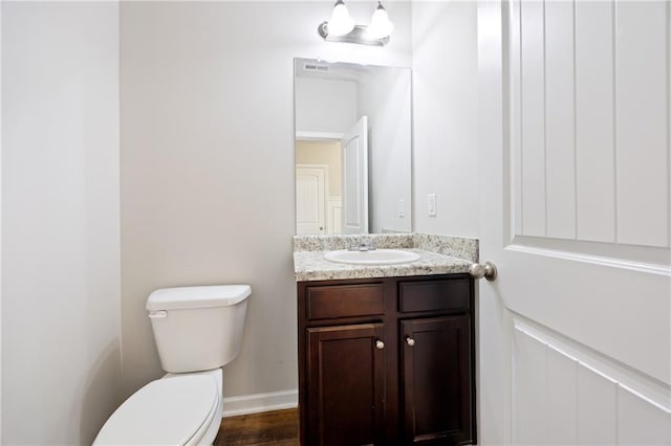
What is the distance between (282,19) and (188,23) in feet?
1.67

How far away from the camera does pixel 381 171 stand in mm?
1877

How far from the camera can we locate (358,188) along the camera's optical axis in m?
1.84

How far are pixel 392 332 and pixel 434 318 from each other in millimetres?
186

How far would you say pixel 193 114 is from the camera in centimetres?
164

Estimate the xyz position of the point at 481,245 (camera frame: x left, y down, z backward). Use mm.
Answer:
(-441, 68, -914)

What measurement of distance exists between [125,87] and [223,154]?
23.1 inches

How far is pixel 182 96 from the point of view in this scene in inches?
64.2

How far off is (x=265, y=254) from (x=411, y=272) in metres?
0.87

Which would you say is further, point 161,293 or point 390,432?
point 161,293

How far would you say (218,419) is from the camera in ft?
3.69

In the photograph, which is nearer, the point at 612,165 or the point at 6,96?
the point at 612,165

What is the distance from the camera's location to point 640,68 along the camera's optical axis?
48 centimetres

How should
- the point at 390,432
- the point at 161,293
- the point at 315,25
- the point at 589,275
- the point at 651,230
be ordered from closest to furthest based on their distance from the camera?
1. the point at 651,230
2. the point at 589,275
3. the point at 390,432
4. the point at 161,293
5. the point at 315,25

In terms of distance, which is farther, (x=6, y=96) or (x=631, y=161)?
(x=6, y=96)

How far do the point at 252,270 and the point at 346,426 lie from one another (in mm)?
903

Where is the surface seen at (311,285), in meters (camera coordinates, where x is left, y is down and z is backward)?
(0.09, 0.23, -1.13)

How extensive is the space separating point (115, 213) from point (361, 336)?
137cm

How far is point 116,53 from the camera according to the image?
155cm

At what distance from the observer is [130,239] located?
1.60 metres

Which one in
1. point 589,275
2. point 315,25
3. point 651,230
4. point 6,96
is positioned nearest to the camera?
point 651,230

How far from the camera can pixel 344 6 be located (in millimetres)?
1617

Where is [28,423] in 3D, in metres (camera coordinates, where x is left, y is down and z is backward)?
(0.97, 0.64, -0.96)
